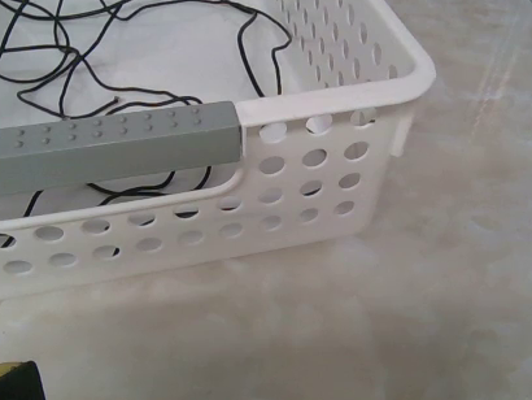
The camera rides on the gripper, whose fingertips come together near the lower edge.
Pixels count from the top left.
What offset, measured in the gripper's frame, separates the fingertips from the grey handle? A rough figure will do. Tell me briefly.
Looks like 6 centimeters left, 3 centimeters up and 5 centimeters forward.
